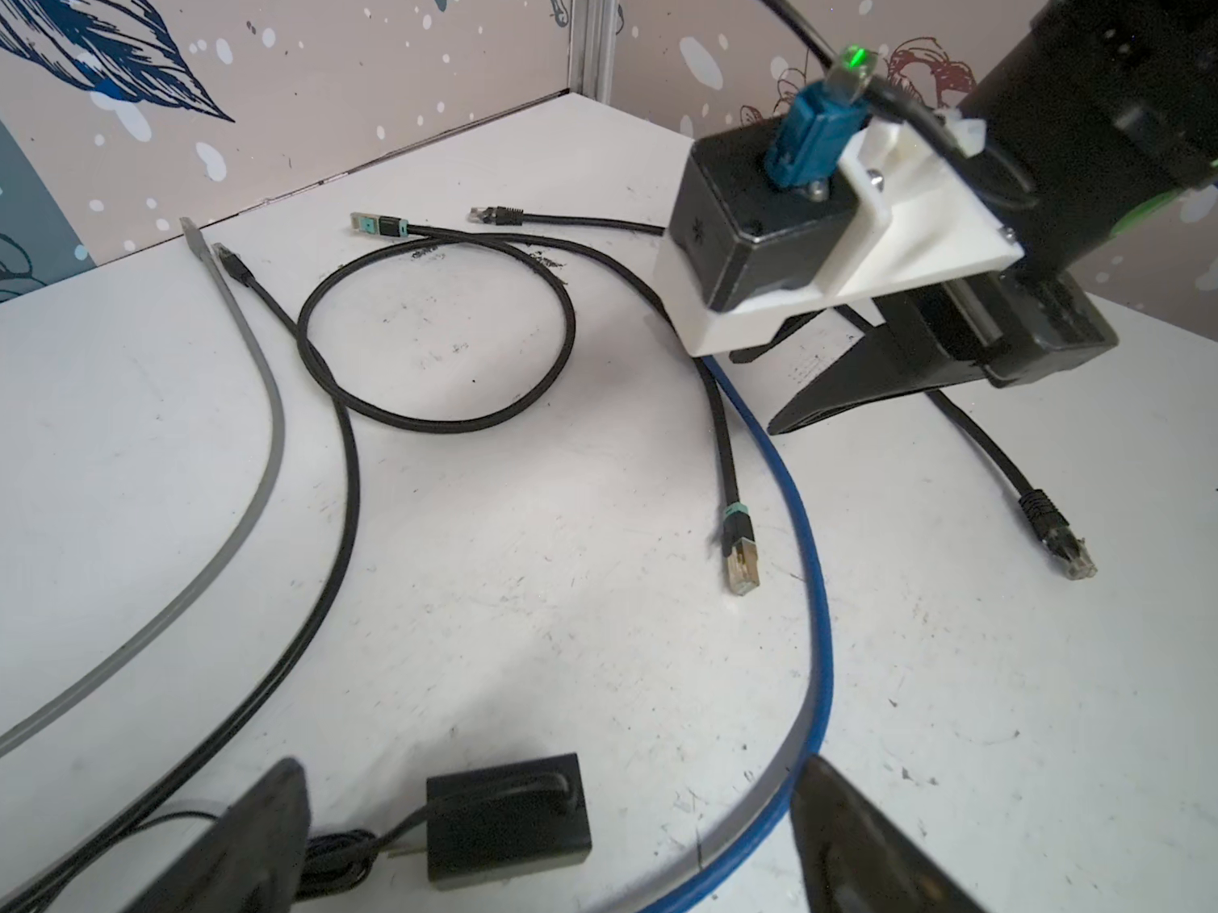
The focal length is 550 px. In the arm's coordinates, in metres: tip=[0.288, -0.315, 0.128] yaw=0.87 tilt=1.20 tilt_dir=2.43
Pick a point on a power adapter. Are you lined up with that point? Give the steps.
Power adapter: pixel (508, 837)
Spot straight below the gripper: (531, 866)
Error right in the image ≈ -0.007 m
Error up in the image ≈ 0.007 m
Image right, in the arm's axes = (cos(yaw), sin(yaw)) = (cos(0.87), sin(0.87)) = (0.645, 0.764)
Image up, in the arm's axes = (-sin(yaw), cos(yaw)) = (-0.764, 0.645)
Move = error right × image right + error up × image up = -0.007 × (0.645, 0.764) + 0.007 × (-0.764, 0.645) = (-0.010, -0.001) m
New position = tip + move = (0.288, -0.315) + (-0.010, -0.001) = (0.278, -0.316) m
Distance to move = √((-0.010)² + (-0.001)²) = 0.010 m
Lined up (within 0.02 m)? 0.010 < 0.02, so yes
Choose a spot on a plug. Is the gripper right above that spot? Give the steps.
Plug: pixel (1046, 522)
Spot straight below the gripper: (531, 866)
Error right in the image ≈ 0.253 m
Error up in the image ≈ 0.134 m
Image right, in the arm's axes = (cos(yaw), sin(yaw)) = (cos(0.87), sin(0.87)) = (0.645, 0.764)
Image up, in the arm's axes = (-sin(yaw), cos(yaw)) = (-0.764, 0.645)
Move = error right × image right + error up × image up = 0.253 × (0.645, 0.764) + 0.134 × (-0.764, 0.645) = (0.061, 0.280) m
New position = tip + move = (0.288, -0.315) + (0.061, 0.280) = (0.349, -0.035) m
Distance to move = √(0.061² + 0.280²) = 0.287 m
Lined up (within 0.02 m)? 0.287 ≥ 0.02, so no
